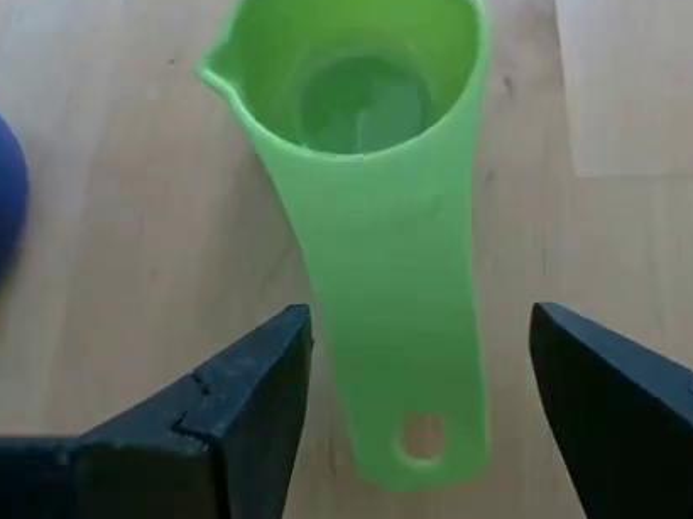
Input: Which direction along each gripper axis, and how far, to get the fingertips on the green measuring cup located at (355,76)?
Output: left by 14 millimeters, up by 41 millimeters, forward by 72 millimeters
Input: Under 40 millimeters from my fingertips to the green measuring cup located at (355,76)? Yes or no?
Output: no
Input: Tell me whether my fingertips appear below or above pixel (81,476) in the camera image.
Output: above
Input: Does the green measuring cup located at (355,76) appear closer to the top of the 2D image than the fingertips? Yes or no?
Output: yes
